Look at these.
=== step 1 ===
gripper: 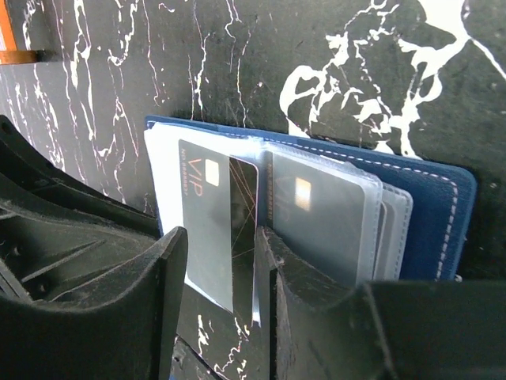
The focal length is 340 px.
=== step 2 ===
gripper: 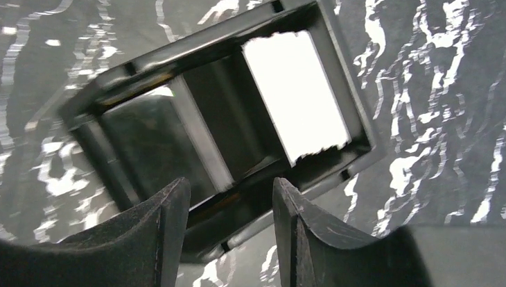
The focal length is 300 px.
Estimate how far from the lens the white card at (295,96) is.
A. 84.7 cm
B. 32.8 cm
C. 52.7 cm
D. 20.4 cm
D. 20.4 cm
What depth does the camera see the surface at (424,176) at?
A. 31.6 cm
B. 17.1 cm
A. 31.6 cm
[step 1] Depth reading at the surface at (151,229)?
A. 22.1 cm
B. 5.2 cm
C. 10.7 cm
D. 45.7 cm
A. 22.1 cm
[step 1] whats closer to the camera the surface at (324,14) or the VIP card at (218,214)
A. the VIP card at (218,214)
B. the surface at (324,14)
B. the surface at (324,14)
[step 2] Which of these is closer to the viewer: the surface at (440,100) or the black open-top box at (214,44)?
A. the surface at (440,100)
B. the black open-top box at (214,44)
B. the black open-top box at (214,44)
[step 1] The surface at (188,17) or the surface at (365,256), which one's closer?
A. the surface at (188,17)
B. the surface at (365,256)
B. the surface at (365,256)
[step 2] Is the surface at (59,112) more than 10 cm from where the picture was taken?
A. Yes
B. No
A. Yes
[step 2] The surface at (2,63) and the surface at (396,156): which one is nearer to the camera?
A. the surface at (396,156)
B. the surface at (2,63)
B. the surface at (2,63)
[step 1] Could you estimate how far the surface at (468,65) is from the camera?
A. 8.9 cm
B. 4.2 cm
A. 8.9 cm
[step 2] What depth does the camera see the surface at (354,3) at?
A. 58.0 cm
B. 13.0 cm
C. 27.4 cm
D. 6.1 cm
C. 27.4 cm
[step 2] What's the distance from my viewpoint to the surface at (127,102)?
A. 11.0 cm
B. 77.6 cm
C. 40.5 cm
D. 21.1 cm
D. 21.1 cm
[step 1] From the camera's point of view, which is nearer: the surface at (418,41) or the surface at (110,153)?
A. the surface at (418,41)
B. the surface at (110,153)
A. the surface at (418,41)
